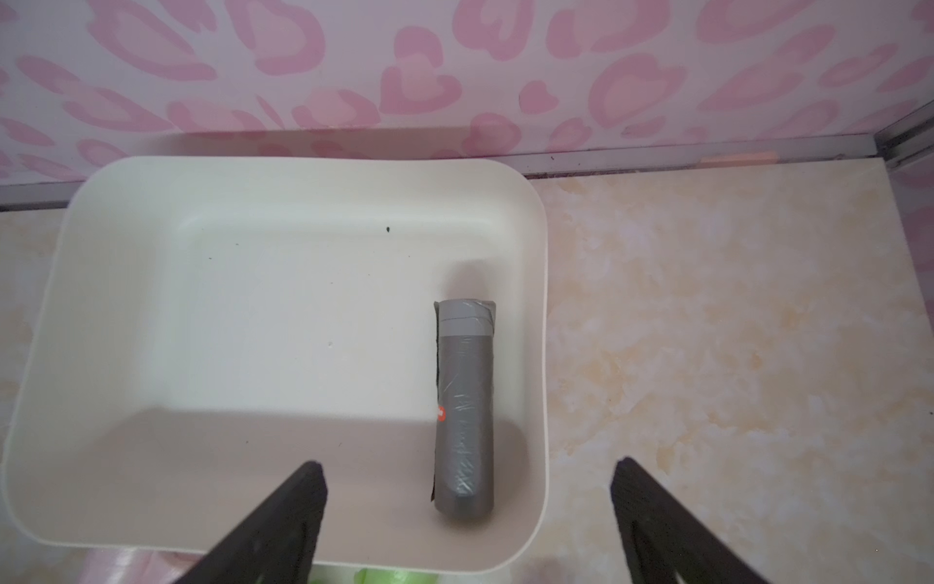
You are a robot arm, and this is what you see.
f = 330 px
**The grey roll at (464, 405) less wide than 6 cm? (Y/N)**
Y.

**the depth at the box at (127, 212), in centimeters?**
26.5

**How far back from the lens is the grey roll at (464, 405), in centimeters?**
24.4

